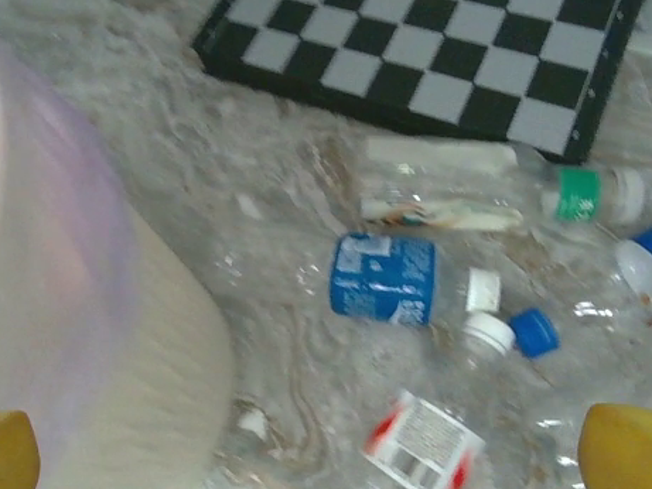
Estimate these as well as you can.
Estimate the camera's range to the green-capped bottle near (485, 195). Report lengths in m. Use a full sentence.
In this image, the depth of the green-capped bottle near (485, 195) is roughly 0.407 m.
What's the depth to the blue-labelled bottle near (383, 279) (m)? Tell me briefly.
The blue-labelled bottle near (383, 279) sits 0.372 m from the camera.
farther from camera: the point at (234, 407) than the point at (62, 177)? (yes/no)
yes
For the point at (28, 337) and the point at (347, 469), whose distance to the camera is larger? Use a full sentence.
Comparing how far the point at (28, 337) and the point at (347, 469) are from the camera, the farther is the point at (347, 469).
